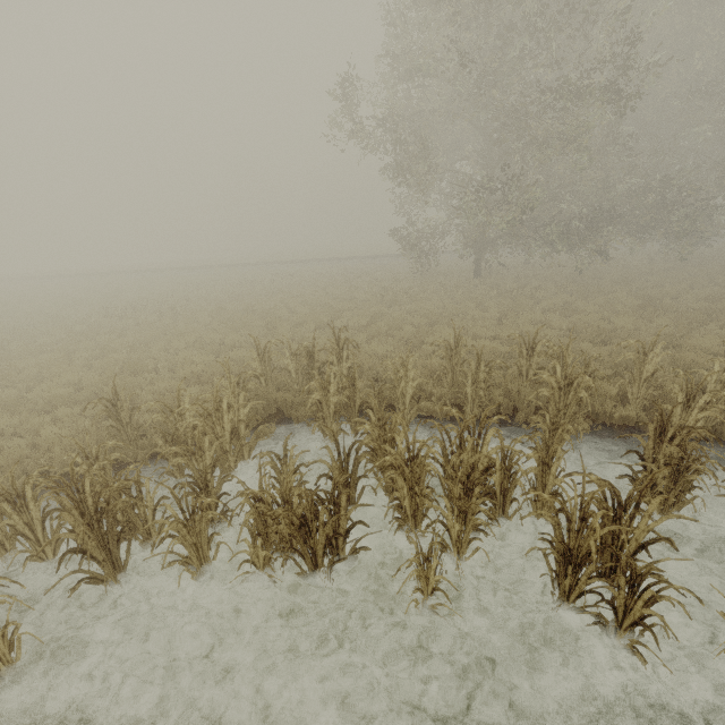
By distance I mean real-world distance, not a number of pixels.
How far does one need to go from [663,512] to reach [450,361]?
4275 mm

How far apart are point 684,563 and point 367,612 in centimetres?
408

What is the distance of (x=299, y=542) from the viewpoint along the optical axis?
429cm

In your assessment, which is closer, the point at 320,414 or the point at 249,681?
the point at 249,681

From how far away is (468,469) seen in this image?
5023mm

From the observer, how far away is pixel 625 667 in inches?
147

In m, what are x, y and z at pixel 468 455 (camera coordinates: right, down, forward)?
(1.44, 1.27, 4.93)

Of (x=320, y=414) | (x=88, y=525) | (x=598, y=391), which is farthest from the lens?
(x=598, y=391)

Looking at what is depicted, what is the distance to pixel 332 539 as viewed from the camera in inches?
176

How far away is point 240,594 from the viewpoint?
4.75 m

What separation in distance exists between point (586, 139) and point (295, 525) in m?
16.2

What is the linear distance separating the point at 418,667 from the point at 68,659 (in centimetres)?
390

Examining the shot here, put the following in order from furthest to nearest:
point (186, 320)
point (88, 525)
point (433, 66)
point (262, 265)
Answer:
point (262, 265) > point (186, 320) > point (433, 66) > point (88, 525)

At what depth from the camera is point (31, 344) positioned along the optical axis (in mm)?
13828

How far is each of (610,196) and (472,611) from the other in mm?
21442

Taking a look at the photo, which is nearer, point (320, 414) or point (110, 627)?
point (110, 627)

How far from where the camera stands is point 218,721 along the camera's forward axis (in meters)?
3.59

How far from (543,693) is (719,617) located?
2280 millimetres

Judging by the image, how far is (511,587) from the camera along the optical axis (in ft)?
15.0

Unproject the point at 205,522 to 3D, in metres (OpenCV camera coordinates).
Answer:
(-1.91, 1.95, 4.41)

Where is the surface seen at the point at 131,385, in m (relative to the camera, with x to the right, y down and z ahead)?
(-5.94, 0.60, 9.34)

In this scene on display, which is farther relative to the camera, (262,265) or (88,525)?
(262,265)
